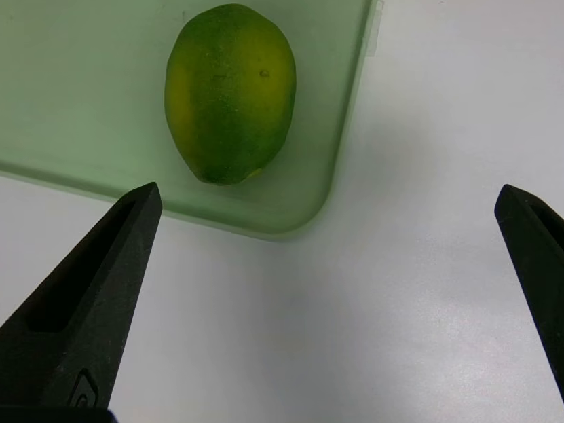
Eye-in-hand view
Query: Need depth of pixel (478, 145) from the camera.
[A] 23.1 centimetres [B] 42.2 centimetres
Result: [A] 23.1 centimetres
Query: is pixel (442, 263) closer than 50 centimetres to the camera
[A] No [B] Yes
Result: [B] Yes
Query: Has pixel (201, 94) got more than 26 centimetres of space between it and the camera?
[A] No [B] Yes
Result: [A] No
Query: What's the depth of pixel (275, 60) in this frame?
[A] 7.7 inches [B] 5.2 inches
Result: [A] 7.7 inches
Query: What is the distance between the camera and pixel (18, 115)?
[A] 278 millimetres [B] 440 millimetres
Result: [A] 278 millimetres
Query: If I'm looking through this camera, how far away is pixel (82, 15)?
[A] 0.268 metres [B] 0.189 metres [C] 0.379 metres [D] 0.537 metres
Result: [A] 0.268 metres
